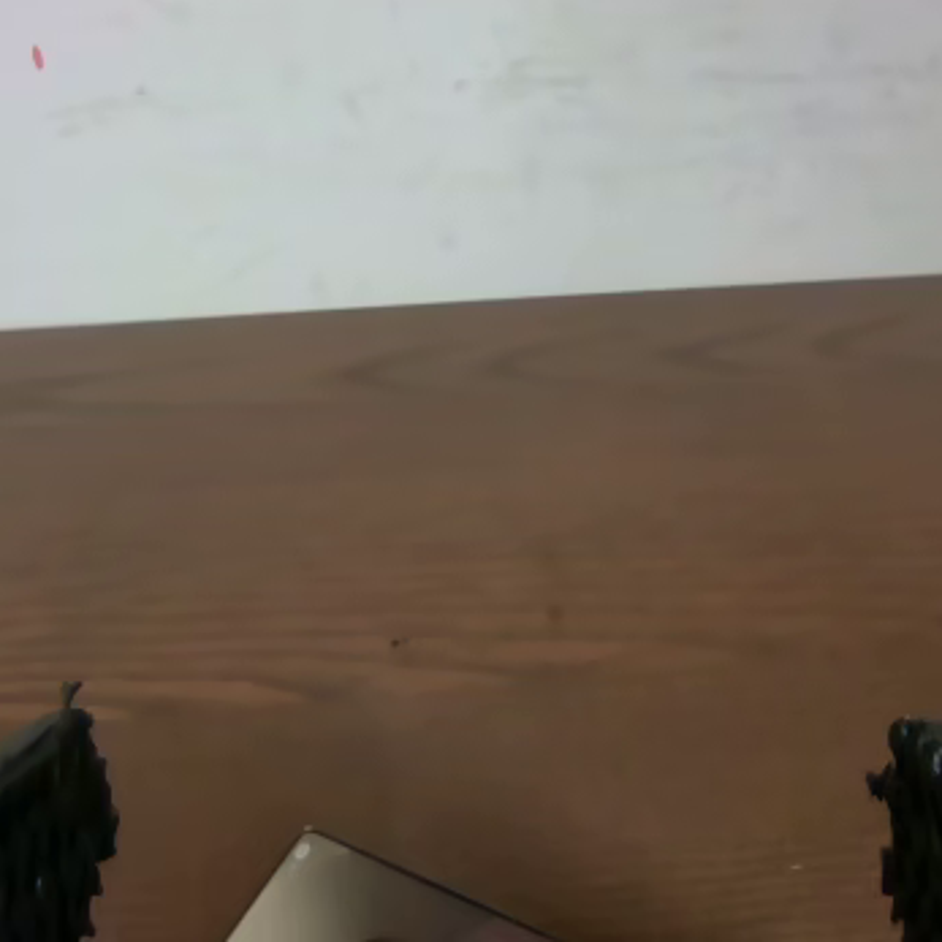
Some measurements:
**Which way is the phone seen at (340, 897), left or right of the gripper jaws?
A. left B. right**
A.

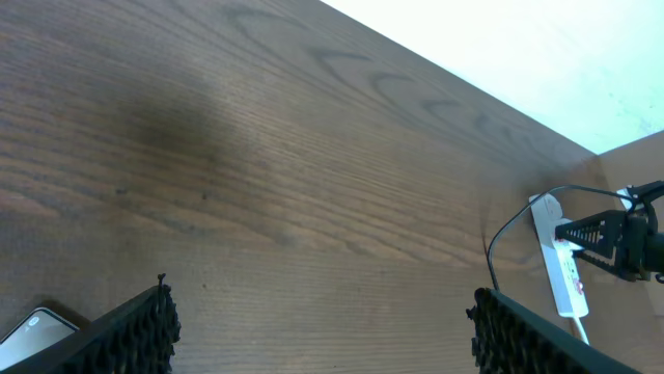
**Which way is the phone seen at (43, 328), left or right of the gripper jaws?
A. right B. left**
B.

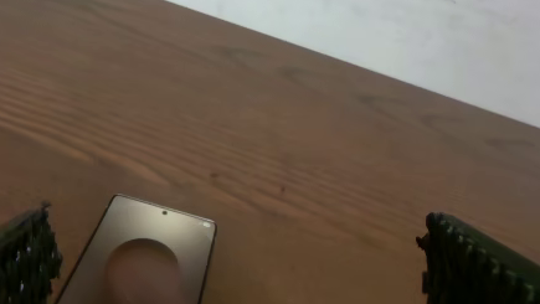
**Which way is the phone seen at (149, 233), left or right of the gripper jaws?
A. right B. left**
B.

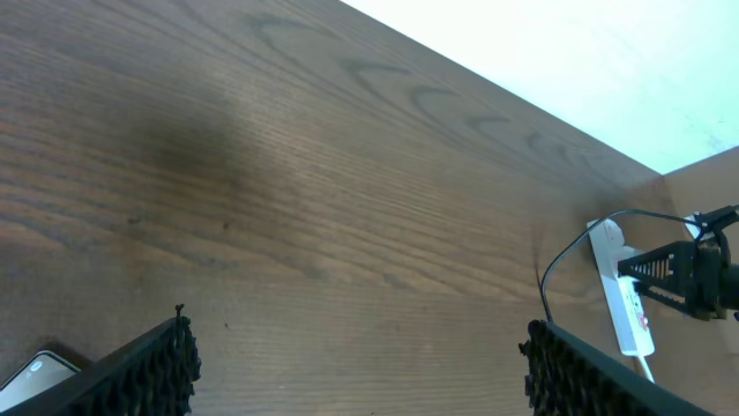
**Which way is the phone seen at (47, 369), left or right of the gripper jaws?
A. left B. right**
A.

